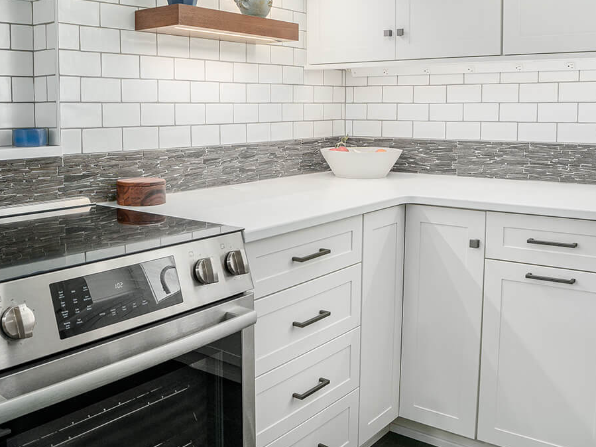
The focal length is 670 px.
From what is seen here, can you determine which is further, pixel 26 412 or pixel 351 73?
pixel 351 73

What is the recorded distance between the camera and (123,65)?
237cm

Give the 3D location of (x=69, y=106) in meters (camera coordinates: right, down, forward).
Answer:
(-0.78, -0.40, 2.19)

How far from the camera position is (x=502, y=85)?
10.1 ft

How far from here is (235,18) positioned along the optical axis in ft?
8.16

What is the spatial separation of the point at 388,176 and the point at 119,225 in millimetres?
1694

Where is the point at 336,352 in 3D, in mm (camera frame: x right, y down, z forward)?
(125, 432, 2344)

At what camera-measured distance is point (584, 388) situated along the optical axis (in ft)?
7.83

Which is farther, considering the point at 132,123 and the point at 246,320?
the point at 132,123

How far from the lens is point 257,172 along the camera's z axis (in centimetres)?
303

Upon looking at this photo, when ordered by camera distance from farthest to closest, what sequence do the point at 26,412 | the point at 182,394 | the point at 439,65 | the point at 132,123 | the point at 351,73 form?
the point at 351,73 → the point at 439,65 → the point at 132,123 → the point at 182,394 → the point at 26,412

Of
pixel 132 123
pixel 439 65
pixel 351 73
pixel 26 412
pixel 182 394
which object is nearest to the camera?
pixel 26 412

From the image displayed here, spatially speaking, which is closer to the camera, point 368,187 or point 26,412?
point 26,412

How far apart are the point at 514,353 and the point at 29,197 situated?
1765 mm

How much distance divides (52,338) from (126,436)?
340 mm

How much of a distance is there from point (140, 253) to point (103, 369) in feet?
0.91

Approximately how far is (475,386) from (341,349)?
575 millimetres

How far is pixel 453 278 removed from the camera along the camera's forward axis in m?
2.58

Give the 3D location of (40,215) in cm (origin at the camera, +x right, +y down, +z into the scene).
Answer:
(-82, -3, 207)

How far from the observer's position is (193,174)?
269 centimetres

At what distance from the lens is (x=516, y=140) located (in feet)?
10.1

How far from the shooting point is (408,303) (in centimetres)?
270

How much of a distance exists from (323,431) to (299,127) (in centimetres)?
153
